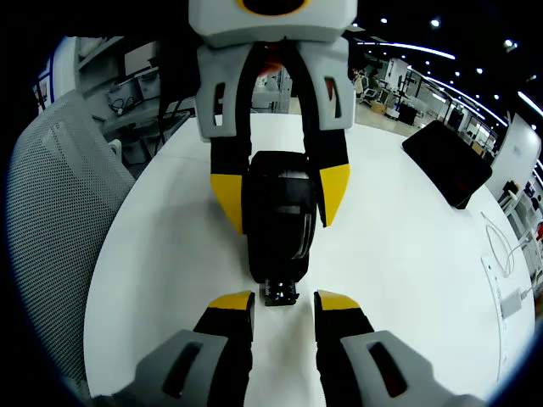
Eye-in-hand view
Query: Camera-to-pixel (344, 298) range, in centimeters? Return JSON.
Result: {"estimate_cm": 9.0}
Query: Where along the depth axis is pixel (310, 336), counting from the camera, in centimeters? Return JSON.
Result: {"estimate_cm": 11.0}
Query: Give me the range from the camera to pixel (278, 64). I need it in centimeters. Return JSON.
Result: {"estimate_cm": 9.5}
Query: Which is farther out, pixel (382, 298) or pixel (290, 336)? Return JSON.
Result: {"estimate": "pixel (382, 298)"}
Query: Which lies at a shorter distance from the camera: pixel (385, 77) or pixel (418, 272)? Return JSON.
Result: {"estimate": "pixel (418, 272)"}
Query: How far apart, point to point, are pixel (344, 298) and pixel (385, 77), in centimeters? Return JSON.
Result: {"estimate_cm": 597.8}
